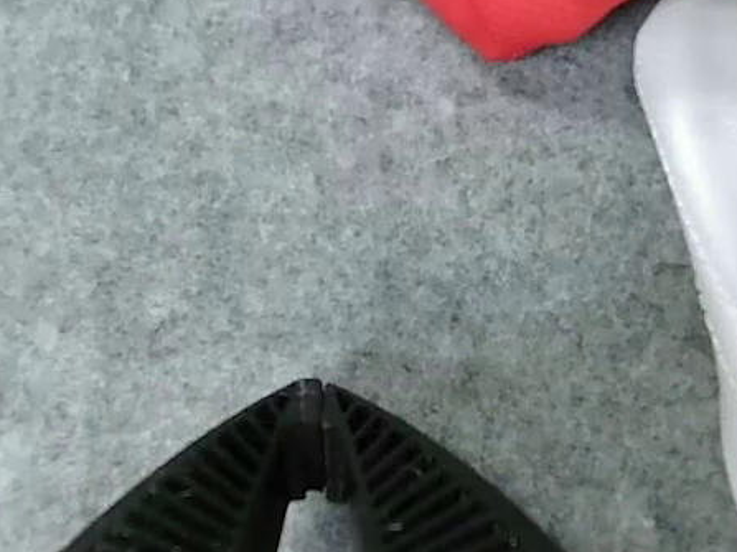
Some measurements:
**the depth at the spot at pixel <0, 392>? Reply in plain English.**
It's about 0.155 meters away.

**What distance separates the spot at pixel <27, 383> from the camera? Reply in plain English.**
It's roughly 0.155 meters from the lens.

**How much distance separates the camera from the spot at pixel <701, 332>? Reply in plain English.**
About 0.147 meters from the camera.

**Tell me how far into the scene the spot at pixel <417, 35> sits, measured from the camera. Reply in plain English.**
About 0.154 meters.

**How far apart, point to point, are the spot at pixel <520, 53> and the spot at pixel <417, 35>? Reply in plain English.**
0.021 meters or so.

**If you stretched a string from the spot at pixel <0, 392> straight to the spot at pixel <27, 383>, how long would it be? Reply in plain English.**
About 0.006 meters, straight-line.

